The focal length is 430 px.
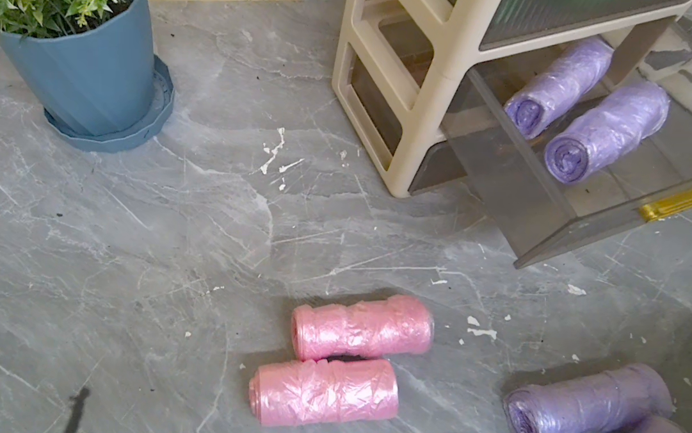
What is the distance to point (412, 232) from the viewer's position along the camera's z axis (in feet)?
1.35

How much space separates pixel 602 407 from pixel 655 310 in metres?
0.13

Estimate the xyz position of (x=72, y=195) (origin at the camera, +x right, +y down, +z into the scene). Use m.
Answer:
(-0.256, -0.019, 0.362)

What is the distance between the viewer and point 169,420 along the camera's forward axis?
290mm

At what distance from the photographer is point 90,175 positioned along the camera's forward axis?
37.6 centimetres

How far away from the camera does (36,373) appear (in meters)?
0.28

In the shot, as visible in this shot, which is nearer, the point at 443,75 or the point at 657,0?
the point at 443,75

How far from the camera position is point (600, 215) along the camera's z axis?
0.27m

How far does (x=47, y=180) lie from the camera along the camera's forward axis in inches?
14.32

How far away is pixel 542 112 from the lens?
34.2cm

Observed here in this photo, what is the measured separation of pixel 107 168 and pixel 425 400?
33.9 centimetres

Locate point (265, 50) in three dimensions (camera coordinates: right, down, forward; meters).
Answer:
(-0.099, -0.188, 0.510)

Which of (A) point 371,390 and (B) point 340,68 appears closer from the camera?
(A) point 371,390

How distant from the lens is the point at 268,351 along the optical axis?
1.084 ft

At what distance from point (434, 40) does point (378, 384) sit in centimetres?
22.2

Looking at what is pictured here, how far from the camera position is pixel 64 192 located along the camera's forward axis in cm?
36.2

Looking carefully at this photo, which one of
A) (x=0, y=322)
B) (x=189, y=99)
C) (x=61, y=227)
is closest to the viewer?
(x=0, y=322)

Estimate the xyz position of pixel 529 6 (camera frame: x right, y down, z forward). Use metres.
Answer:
(0.107, -0.119, 0.286)

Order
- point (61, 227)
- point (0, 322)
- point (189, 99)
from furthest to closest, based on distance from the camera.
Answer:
point (189, 99)
point (61, 227)
point (0, 322)

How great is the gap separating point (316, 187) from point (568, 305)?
0.768 ft

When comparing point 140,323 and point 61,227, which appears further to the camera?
point 61,227

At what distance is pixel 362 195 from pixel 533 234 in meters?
0.17

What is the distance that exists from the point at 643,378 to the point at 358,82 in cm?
31.5
